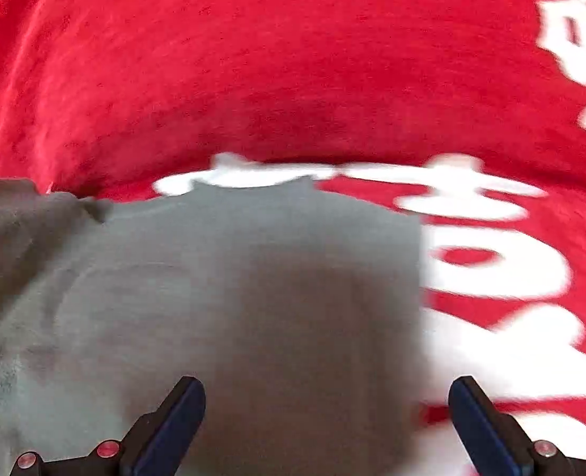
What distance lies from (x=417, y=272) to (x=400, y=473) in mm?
116

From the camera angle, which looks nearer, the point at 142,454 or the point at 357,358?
the point at 142,454

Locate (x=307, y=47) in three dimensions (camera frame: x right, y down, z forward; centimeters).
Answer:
(0.6, -12.6, 18.9)

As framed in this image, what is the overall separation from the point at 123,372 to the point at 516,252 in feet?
0.915

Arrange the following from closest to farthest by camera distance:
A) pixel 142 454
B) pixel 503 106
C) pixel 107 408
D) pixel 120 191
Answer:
pixel 142 454, pixel 107 408, pixel 503 106, pixel 120 191

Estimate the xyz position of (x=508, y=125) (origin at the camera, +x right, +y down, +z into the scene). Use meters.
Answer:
(0.150, -0.089, 0.189)

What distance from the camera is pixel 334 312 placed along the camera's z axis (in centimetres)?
17.2

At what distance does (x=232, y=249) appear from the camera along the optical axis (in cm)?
22.5

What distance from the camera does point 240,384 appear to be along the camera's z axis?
0.493 feet

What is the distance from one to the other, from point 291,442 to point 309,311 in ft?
0.235

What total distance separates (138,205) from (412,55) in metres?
0.281

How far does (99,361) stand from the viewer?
175 mm

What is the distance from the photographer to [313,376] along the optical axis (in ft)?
0.486

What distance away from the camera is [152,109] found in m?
0.231

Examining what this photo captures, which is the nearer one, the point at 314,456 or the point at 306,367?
the point at 314,456

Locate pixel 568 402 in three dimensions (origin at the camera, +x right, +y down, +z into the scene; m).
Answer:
(0.149, 0.083, 0.112)

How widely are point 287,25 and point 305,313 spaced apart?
0.184m

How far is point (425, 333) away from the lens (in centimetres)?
16.4

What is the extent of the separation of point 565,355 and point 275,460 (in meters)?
0.173

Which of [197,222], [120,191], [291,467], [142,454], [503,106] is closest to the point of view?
[142,454]

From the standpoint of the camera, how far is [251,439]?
129 mm

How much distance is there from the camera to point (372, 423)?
12.8 cm

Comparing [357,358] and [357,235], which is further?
[357,235]
